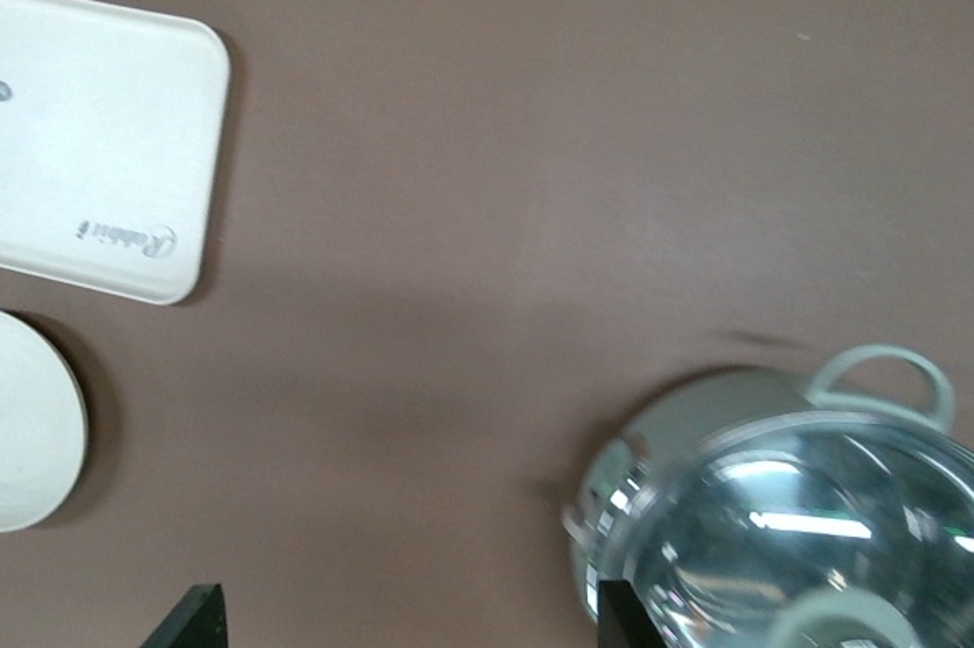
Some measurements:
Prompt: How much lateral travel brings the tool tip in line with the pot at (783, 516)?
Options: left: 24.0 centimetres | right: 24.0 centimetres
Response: right: 24.0 centimetres

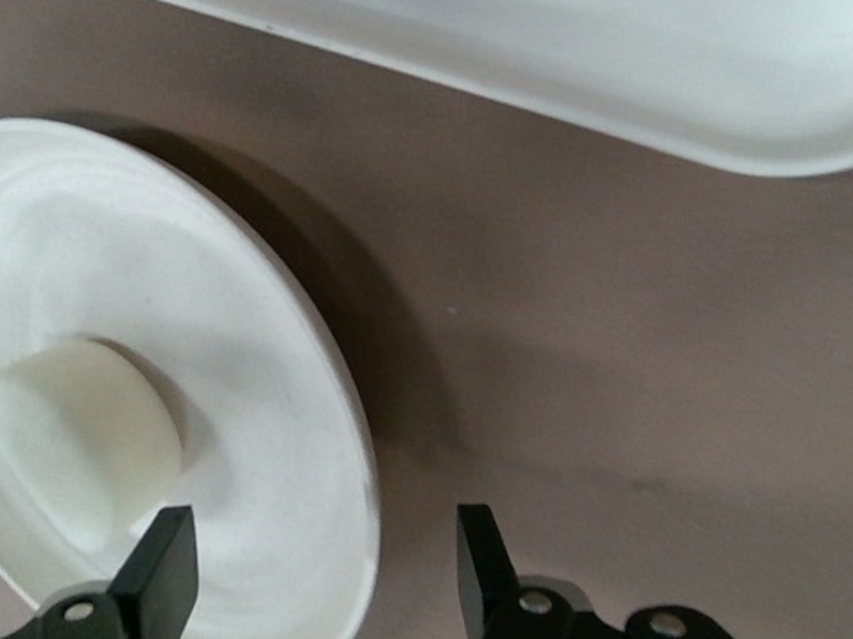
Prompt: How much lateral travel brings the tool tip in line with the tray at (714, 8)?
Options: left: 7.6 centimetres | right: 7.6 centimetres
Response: right: 7.6 centimetres

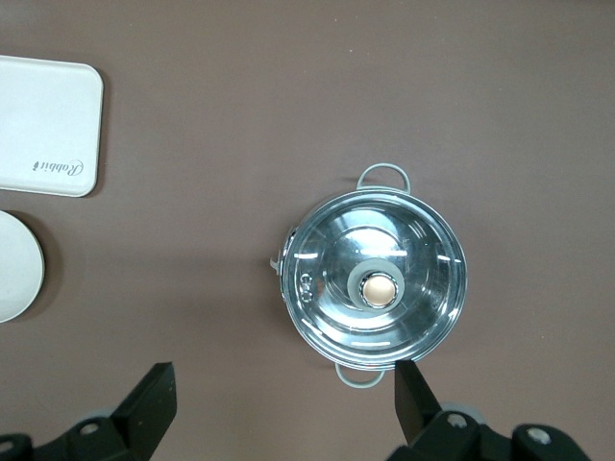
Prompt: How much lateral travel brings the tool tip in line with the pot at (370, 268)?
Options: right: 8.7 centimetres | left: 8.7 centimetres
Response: right: 8.7 centimetres

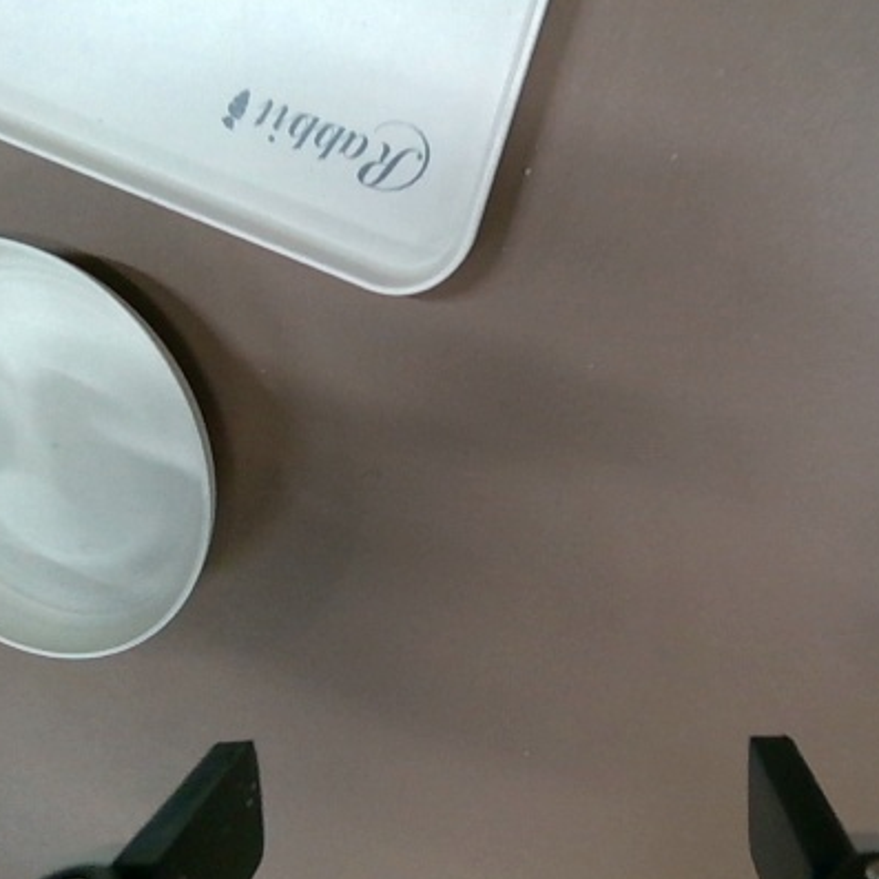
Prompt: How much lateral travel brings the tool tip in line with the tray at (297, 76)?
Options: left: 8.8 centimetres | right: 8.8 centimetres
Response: left: 8.8 centimetres

